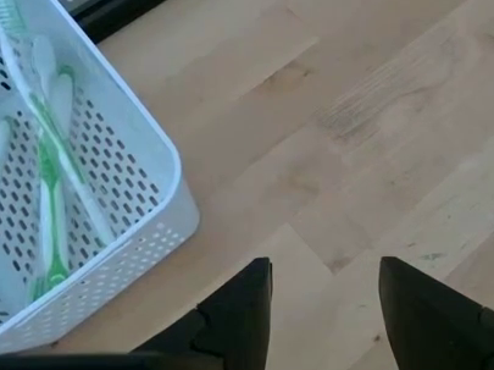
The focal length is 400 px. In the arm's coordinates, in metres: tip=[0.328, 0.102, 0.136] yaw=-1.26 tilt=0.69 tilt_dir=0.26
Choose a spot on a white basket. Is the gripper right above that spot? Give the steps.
White basket: at (155, 224)
Spot straight below the gripper: (294, 309)
Offset right in the image ≈ -0.069 m
Offset up in the image ≈ 0.034 m
Image right, in the arm's axes = (cos(yaw), sin(yaw)) = (cos(-1.26), sin(-1.26)) = (0.306, -0.952)
Image up, in the arm's axes = (-sin(yaw), cos(yaw)) = (0.952, 0.306)
Move = offset right × image right + offset up × image up = -0.069 × (0.306, -0.952) + 0.034 × (0.952, 0.306) = (0.011, 0.076) m
New position = tip + move = (0.328, 0.102) + (0.011, 0.076) = (0.339, 0.178) m
Length of the move = √(0.011² + 0.076²) = 0.077 m
Lined up (within 0.02 m)? 0.077 ≥ 0.02, so no
